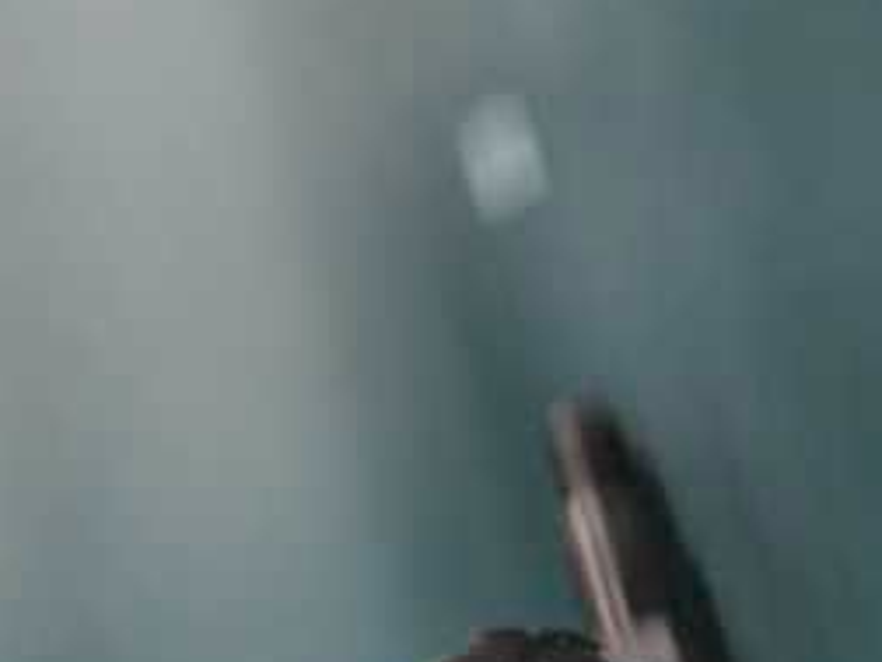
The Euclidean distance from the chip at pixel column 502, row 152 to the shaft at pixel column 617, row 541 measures 0.07 m.
